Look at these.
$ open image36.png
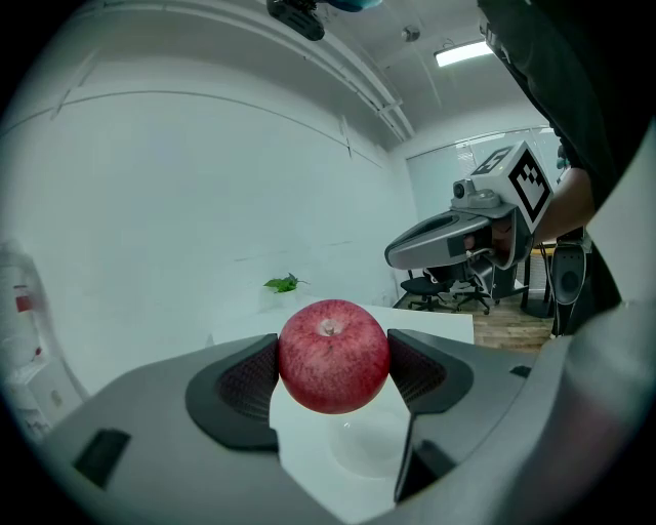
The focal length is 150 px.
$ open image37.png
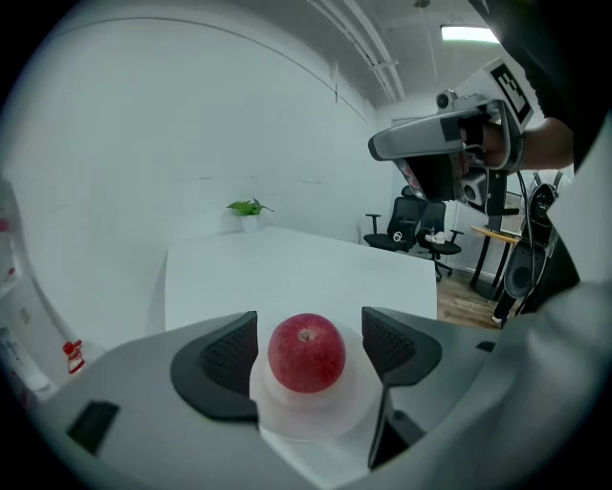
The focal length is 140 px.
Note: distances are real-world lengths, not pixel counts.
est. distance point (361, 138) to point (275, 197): 168 centimeters.
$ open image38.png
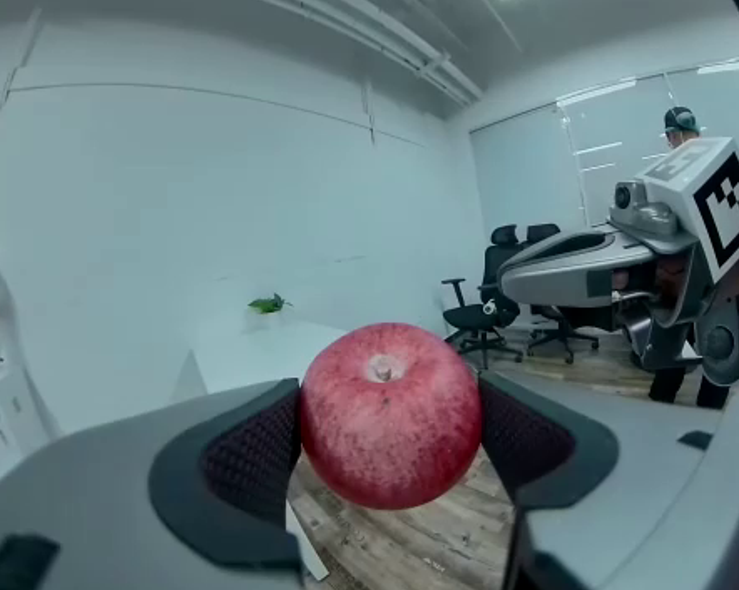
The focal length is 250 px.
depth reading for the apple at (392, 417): 7 centimeters.
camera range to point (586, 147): 170 centimeters.
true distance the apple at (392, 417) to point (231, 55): 206 centimeters.
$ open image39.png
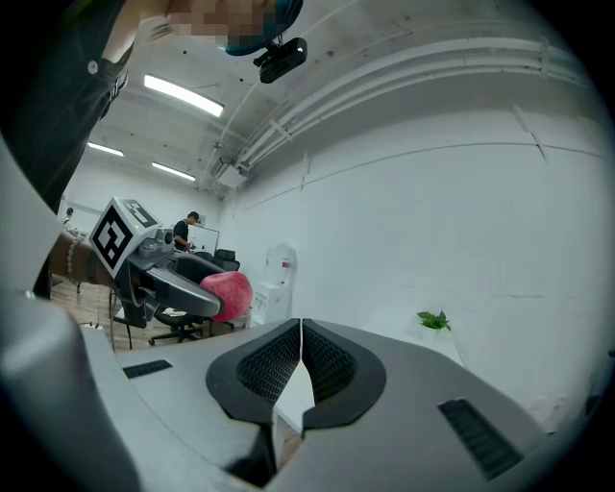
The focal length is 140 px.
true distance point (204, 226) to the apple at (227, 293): 538 centimeters.
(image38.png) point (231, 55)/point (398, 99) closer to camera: Point (231, 55).
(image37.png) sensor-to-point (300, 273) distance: 36 centimeters.
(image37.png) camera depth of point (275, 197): 94 centimeters.
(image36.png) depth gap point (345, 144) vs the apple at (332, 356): 143 centimeters.
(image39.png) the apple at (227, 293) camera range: 16 centimeters.
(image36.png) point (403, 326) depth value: 47 centimeters.
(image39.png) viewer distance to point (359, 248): 116 centimeters.
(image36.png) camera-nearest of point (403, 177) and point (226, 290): Point (226, 290).
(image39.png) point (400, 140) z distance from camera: 106 centimeters.
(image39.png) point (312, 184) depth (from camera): 173 centimeters.
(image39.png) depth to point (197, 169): 336 centimeters.
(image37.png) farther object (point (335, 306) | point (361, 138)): Point (361, 138).
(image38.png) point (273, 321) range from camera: 133 centimeters.
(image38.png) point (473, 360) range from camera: 223 centimeters.
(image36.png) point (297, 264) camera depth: 100 centimeters.
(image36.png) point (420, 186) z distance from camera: 221 centimeters.
